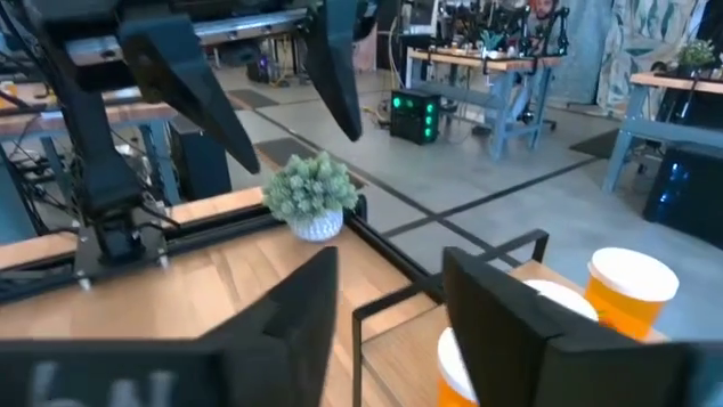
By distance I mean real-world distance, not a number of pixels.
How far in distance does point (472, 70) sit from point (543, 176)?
137.2cm

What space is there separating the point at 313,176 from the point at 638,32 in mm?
5205

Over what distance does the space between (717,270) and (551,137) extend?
233.8 cm

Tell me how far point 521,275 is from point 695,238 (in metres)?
2.54

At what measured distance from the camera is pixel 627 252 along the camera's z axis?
0.25 metres

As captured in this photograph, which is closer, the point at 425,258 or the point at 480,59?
the point at 425,258

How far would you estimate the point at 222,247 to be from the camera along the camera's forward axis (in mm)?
629

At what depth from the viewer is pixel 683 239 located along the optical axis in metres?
2.10

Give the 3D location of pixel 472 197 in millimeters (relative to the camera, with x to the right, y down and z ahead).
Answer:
(802, -42, 2644)

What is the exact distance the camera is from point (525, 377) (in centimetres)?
6.9

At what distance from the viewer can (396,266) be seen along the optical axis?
1.879ft

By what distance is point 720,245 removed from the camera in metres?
2.07

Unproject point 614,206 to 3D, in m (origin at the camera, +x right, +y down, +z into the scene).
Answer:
(1.729, 0.023, 2.487)

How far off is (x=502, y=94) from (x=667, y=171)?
4.652 ft

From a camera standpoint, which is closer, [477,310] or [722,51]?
[477,310]

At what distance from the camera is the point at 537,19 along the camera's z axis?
11.364 ft

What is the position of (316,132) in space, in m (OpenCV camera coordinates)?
(-0.491, -0.770, 3.988)

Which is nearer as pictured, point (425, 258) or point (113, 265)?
point (113, 265)

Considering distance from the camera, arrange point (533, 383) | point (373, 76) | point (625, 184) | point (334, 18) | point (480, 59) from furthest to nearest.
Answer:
point (373, 76) → point (480, 59) → point (625, 184) → point (334, 18) → point (533, 383)

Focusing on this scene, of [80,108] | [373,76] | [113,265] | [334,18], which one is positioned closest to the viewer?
[334,18]

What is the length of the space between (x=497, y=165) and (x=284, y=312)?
11.011ft

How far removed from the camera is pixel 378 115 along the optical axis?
4423 mm

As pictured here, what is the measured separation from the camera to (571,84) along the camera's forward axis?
15.568ft
